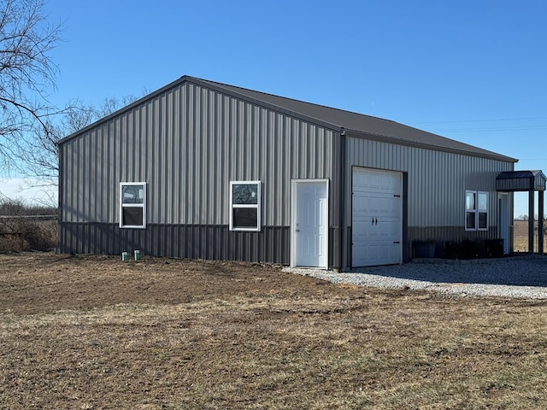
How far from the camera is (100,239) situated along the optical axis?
20.4m

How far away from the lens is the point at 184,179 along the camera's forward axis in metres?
18.9

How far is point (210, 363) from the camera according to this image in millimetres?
7273

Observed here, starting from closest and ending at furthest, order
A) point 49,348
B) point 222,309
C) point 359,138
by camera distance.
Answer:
point 49,348
point 222,309
point 359,138

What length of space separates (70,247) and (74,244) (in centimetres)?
20

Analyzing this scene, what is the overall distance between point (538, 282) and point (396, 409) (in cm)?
1089

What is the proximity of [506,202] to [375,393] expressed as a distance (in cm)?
2031

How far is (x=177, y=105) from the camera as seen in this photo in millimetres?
19156

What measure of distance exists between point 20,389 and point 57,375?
1.63 ft

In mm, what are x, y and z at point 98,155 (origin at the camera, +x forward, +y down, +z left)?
(20562, -1453, 5079)

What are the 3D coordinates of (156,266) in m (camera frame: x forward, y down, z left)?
(17.66, 1.52, 2.91)

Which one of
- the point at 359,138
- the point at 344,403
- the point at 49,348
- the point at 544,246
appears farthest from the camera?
the point at 544,246

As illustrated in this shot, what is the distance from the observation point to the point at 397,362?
23.9 feet

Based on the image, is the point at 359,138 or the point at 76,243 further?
the point at 76,243

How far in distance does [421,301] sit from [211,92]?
899 centimetres

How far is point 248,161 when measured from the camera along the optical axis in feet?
58.4

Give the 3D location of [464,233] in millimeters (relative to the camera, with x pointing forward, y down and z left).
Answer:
(22141, 896, -5977)

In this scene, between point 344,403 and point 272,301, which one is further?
point 272,301

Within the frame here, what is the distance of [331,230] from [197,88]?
18.2 feet

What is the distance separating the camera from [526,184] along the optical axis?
23078 mm

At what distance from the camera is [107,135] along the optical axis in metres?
20.5

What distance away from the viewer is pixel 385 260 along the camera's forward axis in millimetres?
18250
